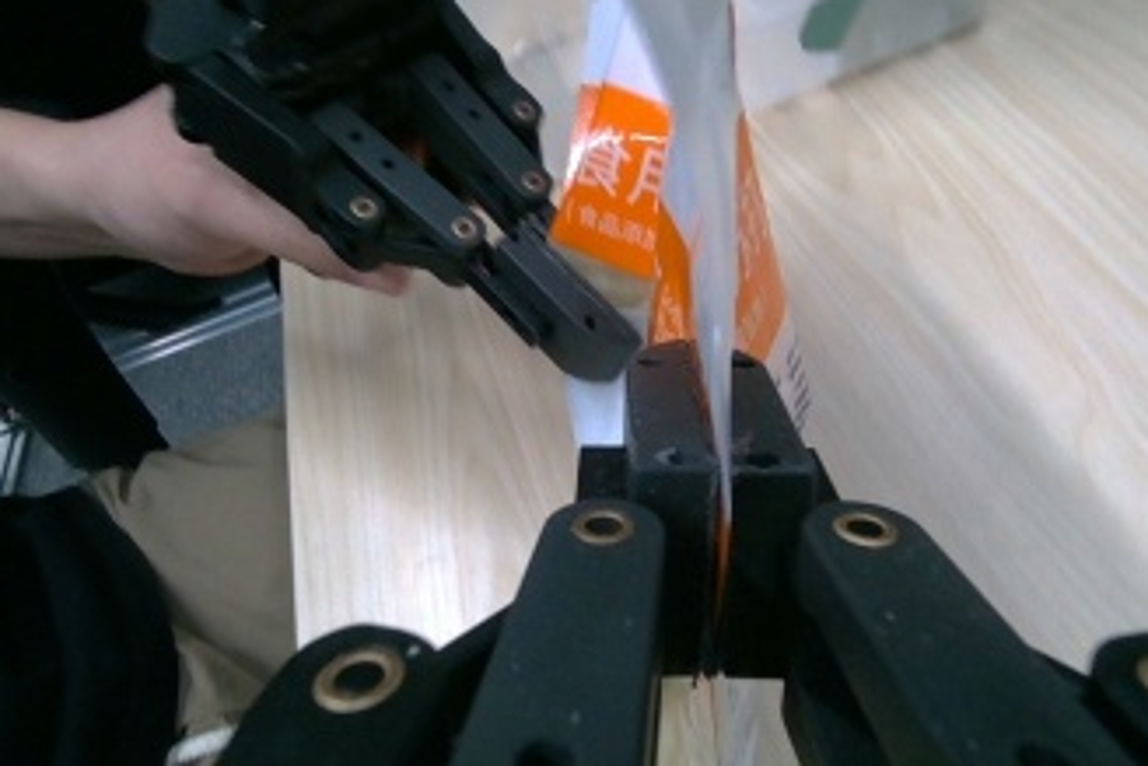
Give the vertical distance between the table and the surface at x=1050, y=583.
0.0 cm
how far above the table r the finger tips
12.2 cm
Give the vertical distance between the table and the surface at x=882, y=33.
2.0 cm
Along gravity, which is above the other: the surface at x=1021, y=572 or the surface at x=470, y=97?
The surface at x=470, y=97
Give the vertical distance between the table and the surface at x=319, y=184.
11.6 cm
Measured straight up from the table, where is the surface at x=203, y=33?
14.6 cm
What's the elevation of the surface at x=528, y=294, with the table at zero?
8.6 cm
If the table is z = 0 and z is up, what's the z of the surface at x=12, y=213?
8.6 cm
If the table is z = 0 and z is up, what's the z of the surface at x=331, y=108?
12.3 cm
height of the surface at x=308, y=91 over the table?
12.9 cm
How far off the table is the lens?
21.6 cm
